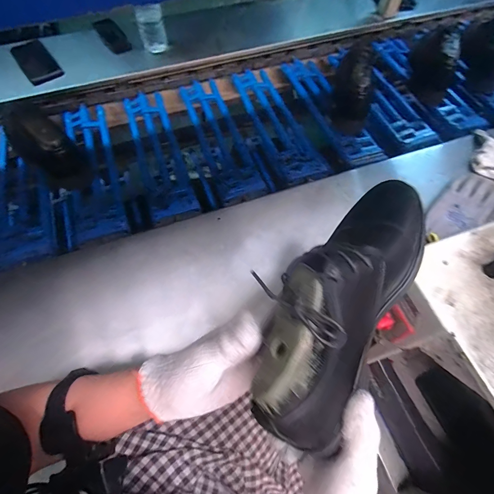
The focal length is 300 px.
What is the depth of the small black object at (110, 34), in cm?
80.9
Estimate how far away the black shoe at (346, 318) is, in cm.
26.4
